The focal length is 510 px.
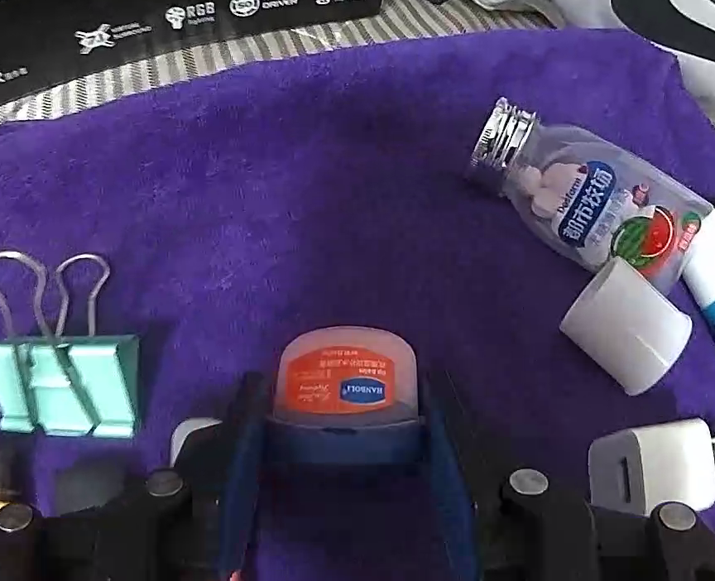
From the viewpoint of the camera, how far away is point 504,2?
199 millimetres

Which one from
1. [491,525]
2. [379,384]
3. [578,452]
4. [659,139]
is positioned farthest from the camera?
[659,139]

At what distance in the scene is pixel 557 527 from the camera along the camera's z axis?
0.226ft

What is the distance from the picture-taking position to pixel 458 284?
15.3 centimetres

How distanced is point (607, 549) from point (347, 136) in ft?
0.448

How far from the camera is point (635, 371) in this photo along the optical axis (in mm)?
128

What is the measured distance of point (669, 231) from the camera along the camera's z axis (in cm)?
13.5

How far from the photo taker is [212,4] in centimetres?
17.4

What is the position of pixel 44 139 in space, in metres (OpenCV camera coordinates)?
(-0.091, -0.042, 0.122)

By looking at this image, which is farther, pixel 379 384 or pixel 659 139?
pixel 659 139

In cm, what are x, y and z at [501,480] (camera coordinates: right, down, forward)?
(2.5, 3.4, 8.3)

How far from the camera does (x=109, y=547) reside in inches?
2.46

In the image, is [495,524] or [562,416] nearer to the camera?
[495,524]

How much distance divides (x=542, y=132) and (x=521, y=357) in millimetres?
68

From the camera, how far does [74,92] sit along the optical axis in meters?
0.176

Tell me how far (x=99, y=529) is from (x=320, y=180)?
0.122 metres

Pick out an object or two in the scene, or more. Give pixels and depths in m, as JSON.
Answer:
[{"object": "orange jelly tub", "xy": [348, 372], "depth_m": 0.113}, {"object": "purple towel", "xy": [319, 180], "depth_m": 0.159}, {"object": "mint binder clip", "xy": [57, 387], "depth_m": 0.111}]

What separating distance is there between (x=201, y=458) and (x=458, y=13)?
0.231 metres
